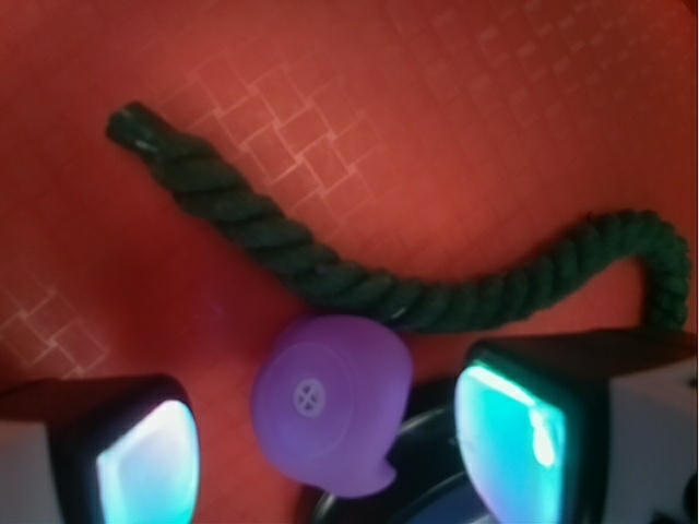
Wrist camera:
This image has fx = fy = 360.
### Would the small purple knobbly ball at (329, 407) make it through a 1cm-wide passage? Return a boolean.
false

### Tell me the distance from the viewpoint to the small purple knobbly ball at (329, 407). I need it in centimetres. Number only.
6.2

